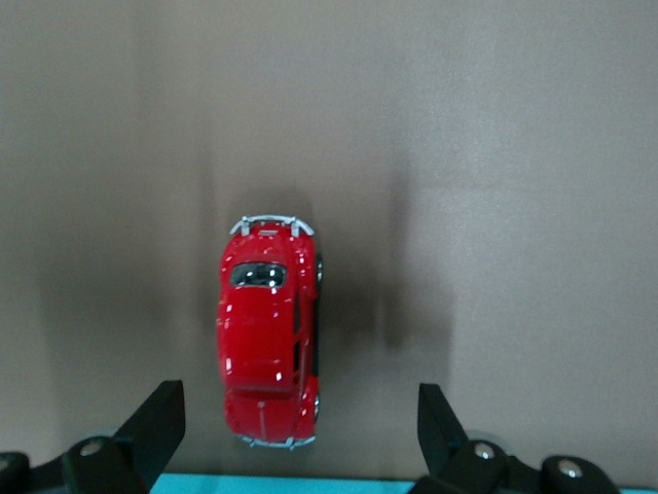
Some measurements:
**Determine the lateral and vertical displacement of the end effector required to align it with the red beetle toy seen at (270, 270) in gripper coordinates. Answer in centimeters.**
1.4 centimeters to the left, 5.1 centimeters up

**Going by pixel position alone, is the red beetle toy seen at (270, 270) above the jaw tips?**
yes

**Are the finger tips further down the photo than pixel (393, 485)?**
no

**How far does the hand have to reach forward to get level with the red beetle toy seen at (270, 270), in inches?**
0.2 inches

